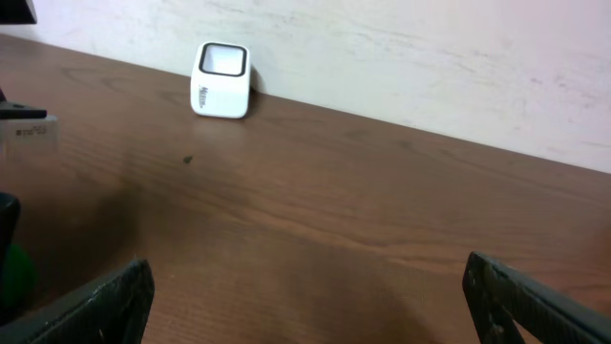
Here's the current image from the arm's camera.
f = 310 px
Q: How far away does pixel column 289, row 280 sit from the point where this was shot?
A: Around 26.9 cm.
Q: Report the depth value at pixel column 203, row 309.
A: It's 23.6 cm away.
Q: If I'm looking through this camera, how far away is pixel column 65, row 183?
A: I'd estimate 32.1 cm.
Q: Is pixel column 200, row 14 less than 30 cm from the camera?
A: No.
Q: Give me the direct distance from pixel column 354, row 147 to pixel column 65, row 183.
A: My estimate is 36.9 cm.
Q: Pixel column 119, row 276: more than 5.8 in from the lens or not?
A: No.
